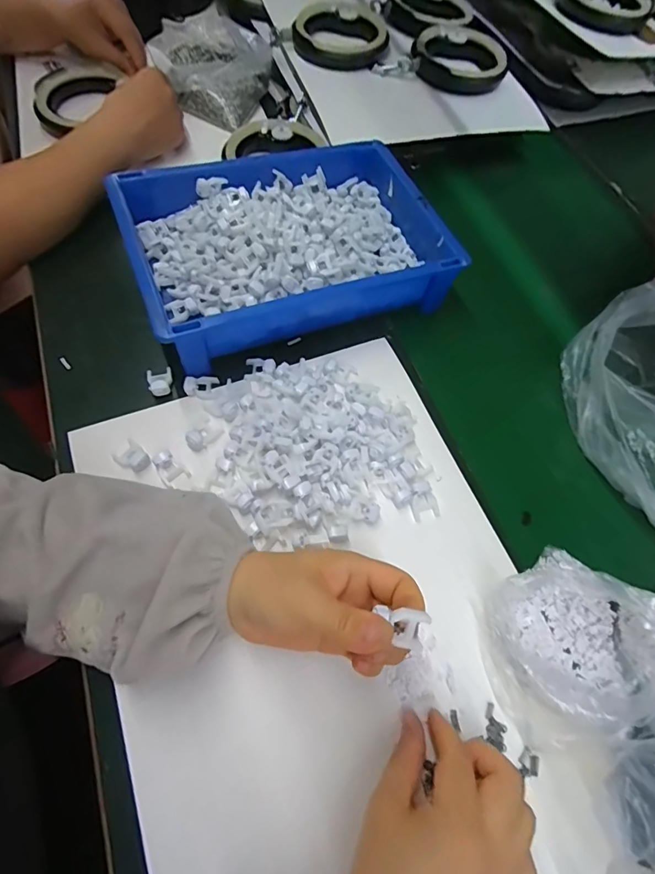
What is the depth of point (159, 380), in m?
0.388
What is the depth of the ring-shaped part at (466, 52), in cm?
59.5
